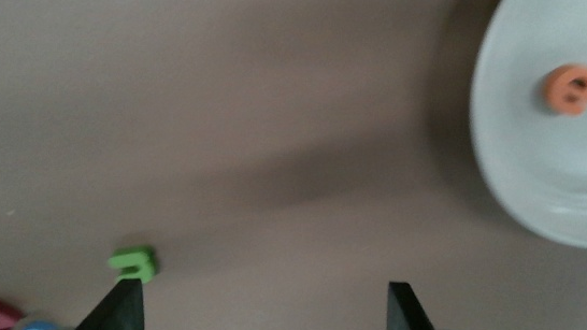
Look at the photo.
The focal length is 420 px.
fingertip approach offset of the beige plate at (534,181) (cm): 7.3
side shift to align with the beige plate at (534,181) (cm; positive means right): +14.7
